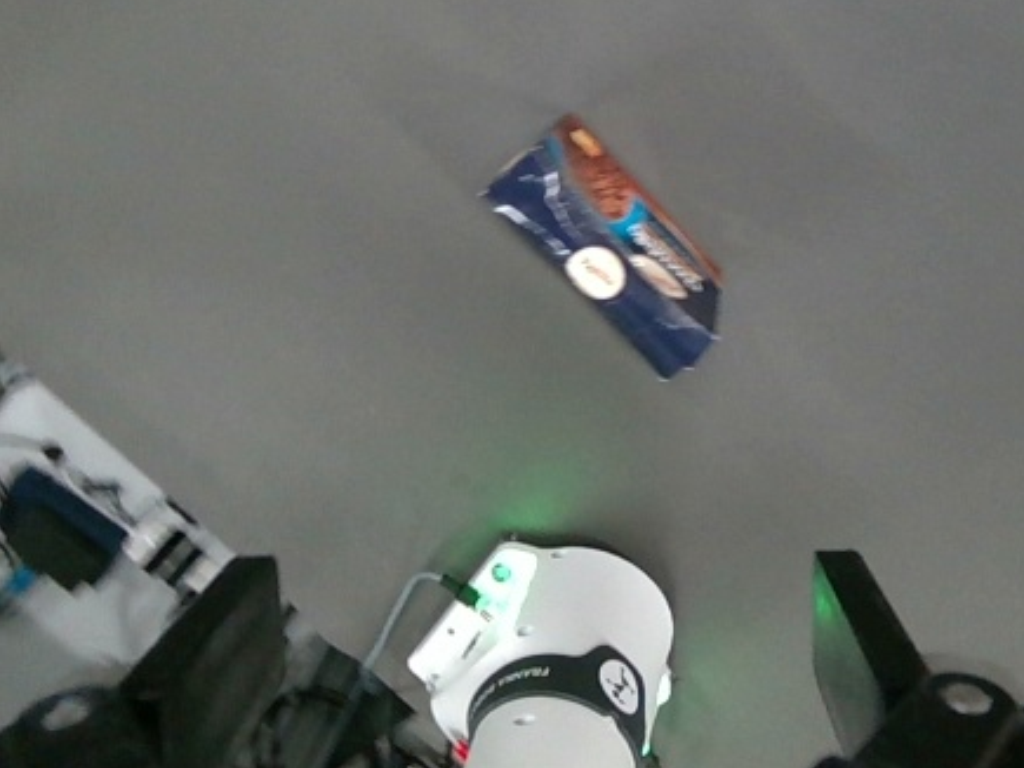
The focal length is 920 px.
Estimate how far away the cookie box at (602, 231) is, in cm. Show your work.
Real size: about 14.0 cm
Endpoints: (524, 153), (712, 341)
Size in pixels = sqrt((712 - 524)^2 + (341 - 153)^2) = 266 px
Distance = focal length * real size / size in pixels = 920 * 14.0 / 266 = 48.4 cm
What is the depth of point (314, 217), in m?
0.615
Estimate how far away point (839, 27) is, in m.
0.532
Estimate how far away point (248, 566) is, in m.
0.141
